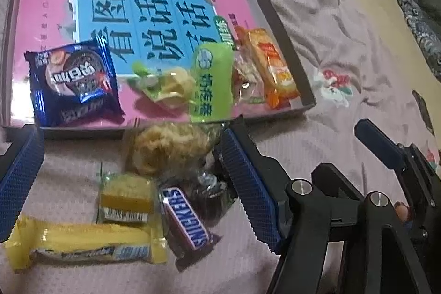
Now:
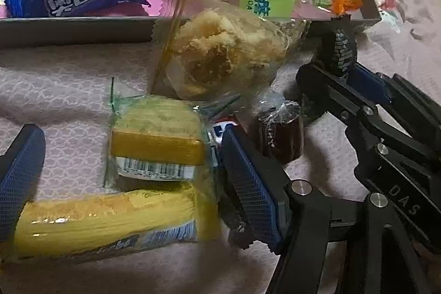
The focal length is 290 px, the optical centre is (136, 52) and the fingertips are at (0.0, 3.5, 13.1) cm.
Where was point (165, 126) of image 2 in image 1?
[131, 191]
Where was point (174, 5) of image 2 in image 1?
[136, 121]
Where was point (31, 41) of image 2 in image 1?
[51, 137]
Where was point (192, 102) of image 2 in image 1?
[147, 178]
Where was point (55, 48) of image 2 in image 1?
[66, 142]
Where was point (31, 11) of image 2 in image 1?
[51, 120]
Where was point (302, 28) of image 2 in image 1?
[220, 131]
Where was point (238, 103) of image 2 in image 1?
[177, 177]
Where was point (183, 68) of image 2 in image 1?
[141, 157]
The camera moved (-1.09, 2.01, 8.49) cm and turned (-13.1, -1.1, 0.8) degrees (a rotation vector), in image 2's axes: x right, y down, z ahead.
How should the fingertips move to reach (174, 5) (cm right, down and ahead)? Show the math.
In image 1: (136, 121)
Lens distortion: small
Corrected for the turn = (136, 121) rotated by (13.1, 1.1, -0.8) degrees = (142, 53)
Parallax in y = 53 - 5 = 48 px
Pixels from centre = 53 - 52 = 1 px
Depth = (focal length * move down - pixels from centre * move ahead) / parallax = (290 * 2.01 - 1 * 8.49) / 48 = (582.9 - 8.49) / 48 = 574.41 / 48 = 12.0 cm
Right of the camera = (x - centre x) * depth / focal length = (174 - 136) * 12.0 / 290 = 1.6 cm
Down from the camera = (y - centre y) * depth / focal length = (5 - 52) * 12.0 / 290 = -1.9 cm
Offset = (right, down, depth) - fingertips = (1.6, -1.9, 12.0) - (0.0, 3.5, 13.1) = (1.6, -5.4, -1.1) cm
Is that point where the fingertips would close? no
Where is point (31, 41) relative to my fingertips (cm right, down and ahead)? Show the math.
In image 1: (51, 137)
Lens distortion: too large to triangulate
Depth by eye ≈ 11.3 cm
Right of the camera ≈ -4.3 cm
Down from the camera ≈ -0.4 cm
Offset = (right, down, depth) - fingertips = (-4.3, -0.4, 11.3) - (0.0, 3.5, 13.1) = (-4.3, -3.9, -1.8) cm
Is that point where the fingertips would close? no
